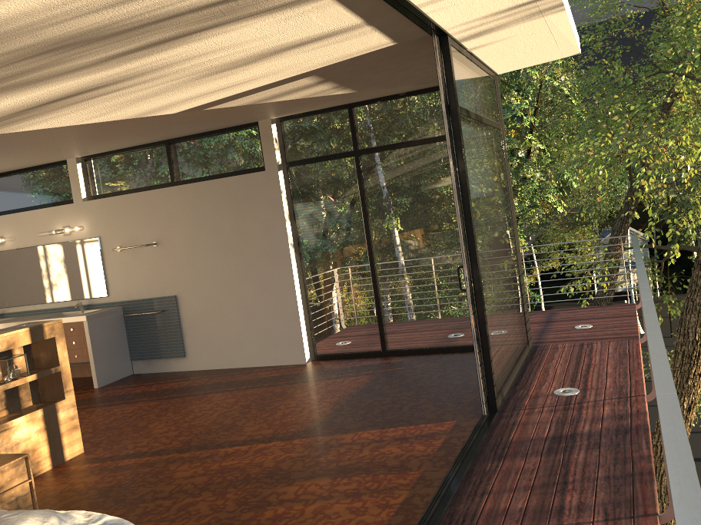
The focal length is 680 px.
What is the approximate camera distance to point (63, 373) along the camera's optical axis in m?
4.91

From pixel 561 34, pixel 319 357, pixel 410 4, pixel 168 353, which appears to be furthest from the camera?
pixel 168 353

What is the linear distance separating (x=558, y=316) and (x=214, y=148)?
13.5 feet

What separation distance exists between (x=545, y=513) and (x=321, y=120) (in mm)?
4578

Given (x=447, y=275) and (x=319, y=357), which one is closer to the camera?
(x=447, y=275)

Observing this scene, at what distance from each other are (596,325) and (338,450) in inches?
139

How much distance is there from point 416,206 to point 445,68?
2185mm

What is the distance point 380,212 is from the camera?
6519mm

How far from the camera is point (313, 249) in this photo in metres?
6.83

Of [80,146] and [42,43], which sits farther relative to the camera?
[80,146]

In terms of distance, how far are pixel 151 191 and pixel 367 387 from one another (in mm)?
3368

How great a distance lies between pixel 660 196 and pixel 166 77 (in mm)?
5750

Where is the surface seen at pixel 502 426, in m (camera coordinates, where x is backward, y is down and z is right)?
(-4.16, 1.01, 0.93)

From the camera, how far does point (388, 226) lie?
6.51 meters

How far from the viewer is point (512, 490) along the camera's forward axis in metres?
3.25

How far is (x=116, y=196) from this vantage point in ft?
24.7

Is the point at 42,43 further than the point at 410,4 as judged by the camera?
No

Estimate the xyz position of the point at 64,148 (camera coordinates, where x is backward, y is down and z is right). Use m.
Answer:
(-5.96, -0.99, -2.45)

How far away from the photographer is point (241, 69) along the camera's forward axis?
12.9 feet

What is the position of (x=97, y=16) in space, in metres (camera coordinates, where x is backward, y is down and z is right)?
(-2.75, -0.99, -1.01)

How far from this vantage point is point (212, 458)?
14.5 ft

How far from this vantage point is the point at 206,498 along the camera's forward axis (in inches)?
149

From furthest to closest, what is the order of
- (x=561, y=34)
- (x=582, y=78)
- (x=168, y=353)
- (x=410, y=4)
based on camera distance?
(x=582, y=78)
(x=168, y=353)
(x=561, y=34)
(x=410, y=4)
